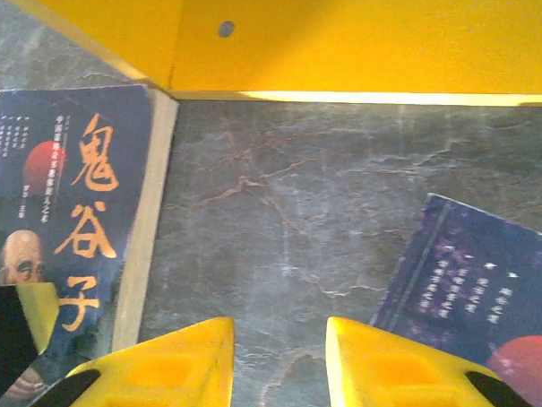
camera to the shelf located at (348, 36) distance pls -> 6.7 inches
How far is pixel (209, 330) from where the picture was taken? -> 3.2 inches
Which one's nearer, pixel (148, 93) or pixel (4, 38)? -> Pixel (148, 93)
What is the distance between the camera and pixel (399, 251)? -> 6.4 inches
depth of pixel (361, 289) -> 6.5 inches
